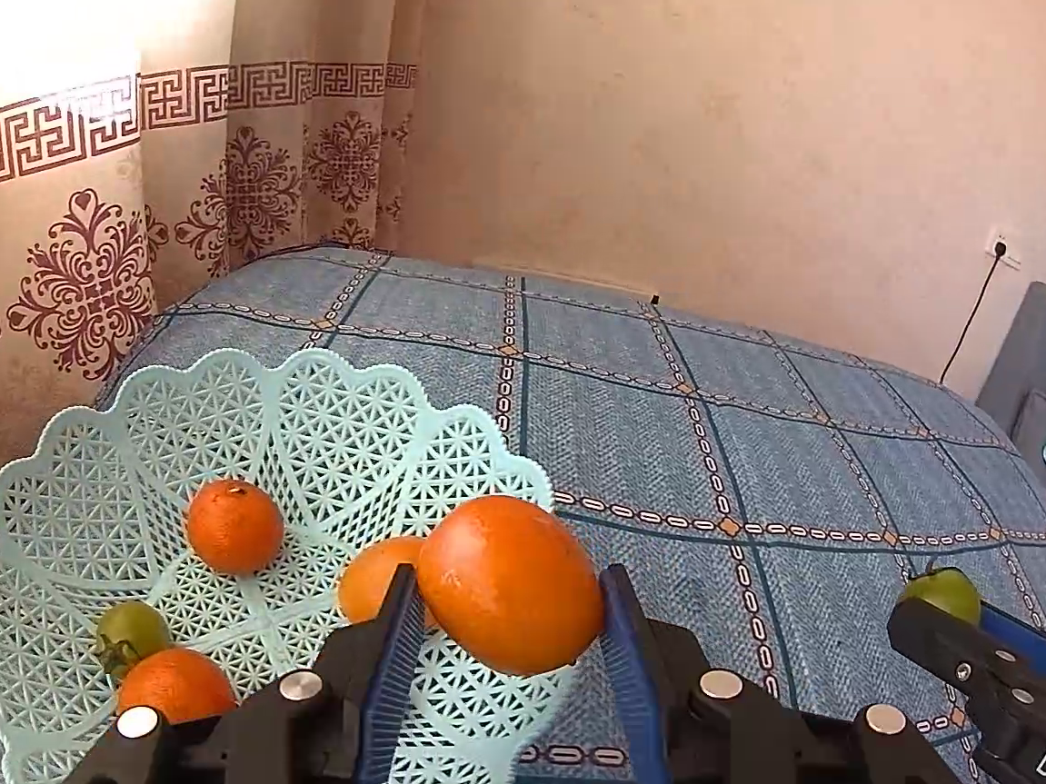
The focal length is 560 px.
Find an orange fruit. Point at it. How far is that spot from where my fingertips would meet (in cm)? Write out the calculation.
Where the fingertips would meet: at (505, 587), depth ~ 13.1 cm
Orange fruit: at (504, 577), depth ~ 10.3 cm
Ahead = object depth - fingertip depth = 10.3 - 13.1 = -2.8 cm
Right of the fingertips ~ 0.0 cm
Down from the fingertips ~ -0.9 cm
Straight-line distance = sqrt(ahead**2 + right**2 + down**2) = sqrt((-2.8)**2 + 0.0**2 + (-0.9)**2) = 2.9 cm
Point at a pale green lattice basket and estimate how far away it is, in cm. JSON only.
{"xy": [358, 462], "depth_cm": 24.4}
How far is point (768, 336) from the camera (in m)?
0.52
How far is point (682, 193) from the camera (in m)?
1.05
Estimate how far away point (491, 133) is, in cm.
100.9
